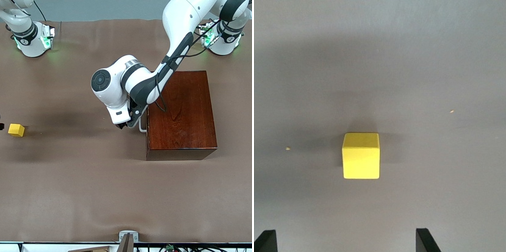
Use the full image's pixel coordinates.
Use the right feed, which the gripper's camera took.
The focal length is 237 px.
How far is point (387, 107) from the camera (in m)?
0.33
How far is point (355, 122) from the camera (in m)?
0.34
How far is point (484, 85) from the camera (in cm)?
31.0
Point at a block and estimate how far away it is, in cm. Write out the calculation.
Location: (361, 157)
Edge pixels: (361, 132), (361, 179)
Span in pixels = 179 - 132 = 47 px
Actual span ≈ 6.7 cm
Distance from the camera = focal length × actual span / span in pixels = 237 × 6.7 / 47 = 33.8 cm
